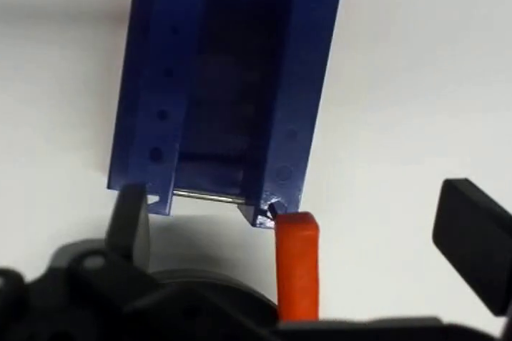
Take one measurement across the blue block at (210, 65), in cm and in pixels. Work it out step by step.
Real span ≈ 11.5 cm
Opposite edges: (124, 54), (324, 81)
Apparent span = √((324 − 124)² + (81 − 54)²) = 202 px
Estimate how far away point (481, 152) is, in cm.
40.1
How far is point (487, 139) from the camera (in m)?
0.400
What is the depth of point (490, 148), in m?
0.401
